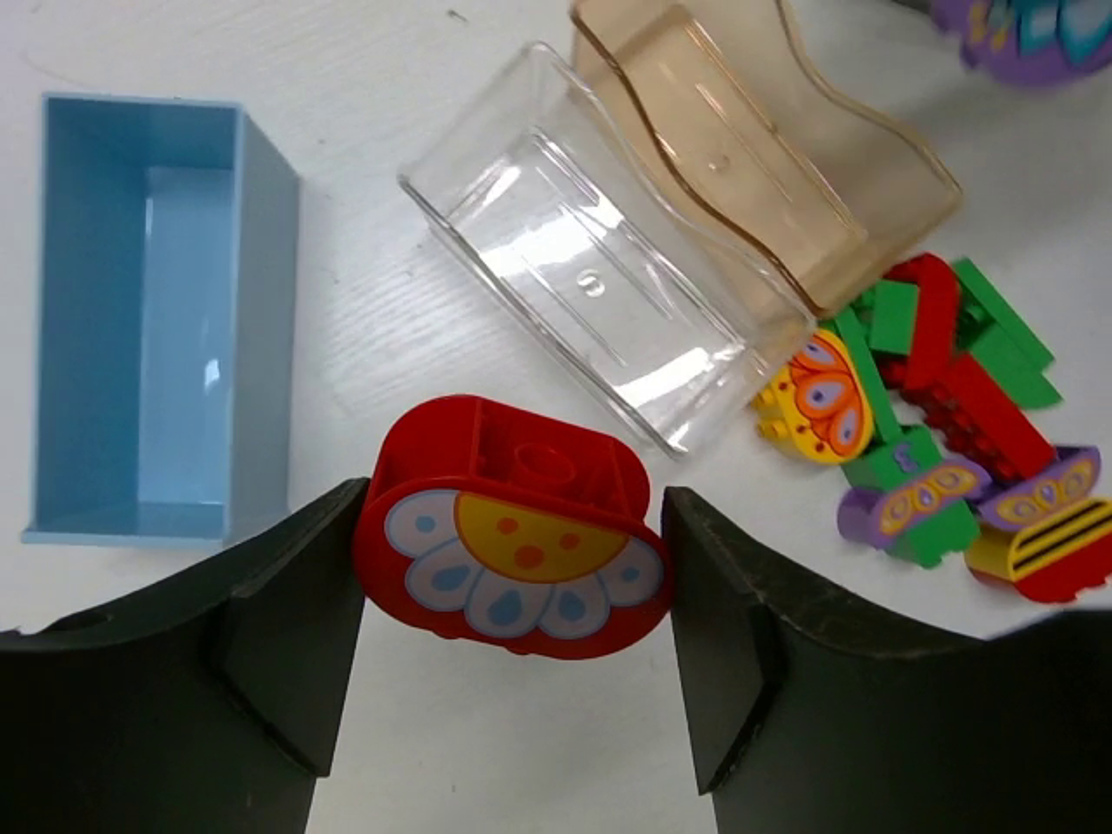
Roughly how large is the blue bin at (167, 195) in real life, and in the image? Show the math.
Real size ~ 16.6 cm
Opposite edges: (154, 544), (177, 101)
Apparent size = sqrt((177 - 154)**2 + (544 - 101)**2) = 444 px
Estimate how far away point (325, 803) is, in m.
0.33
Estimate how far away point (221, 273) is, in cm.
32.1
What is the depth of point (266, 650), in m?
0.09
